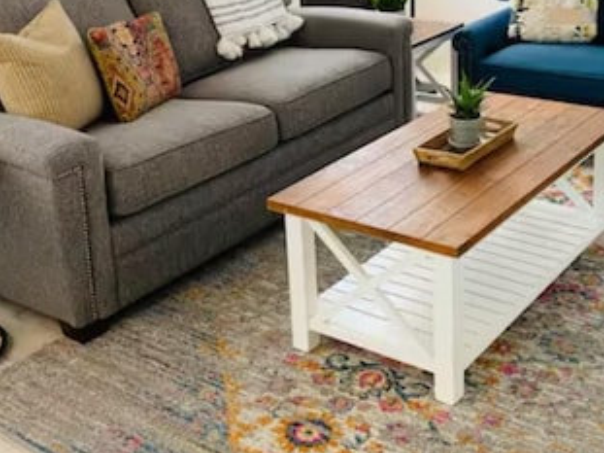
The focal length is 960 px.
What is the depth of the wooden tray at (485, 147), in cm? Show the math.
Edge pixels: (414, 157), (517, 128)
Actual size ≈ 31.0 cm
Size in pixels = sqrt((517 - 414)^2 + (157 - 128)^2) = 107 px
Depth = focal length * actual size / size in pixels = 960 * 31.0 / 107 = 278.1 cm
